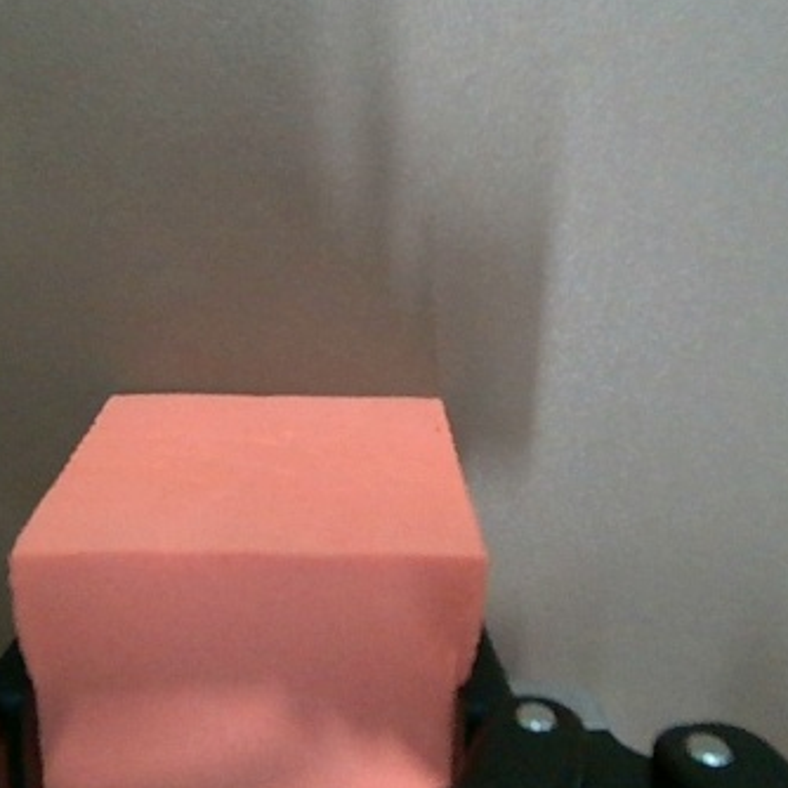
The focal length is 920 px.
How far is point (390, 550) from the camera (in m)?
0.12
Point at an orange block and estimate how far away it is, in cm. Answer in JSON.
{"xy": [248, 574], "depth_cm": 11.5}
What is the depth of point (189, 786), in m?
0.12
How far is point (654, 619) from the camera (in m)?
0.18
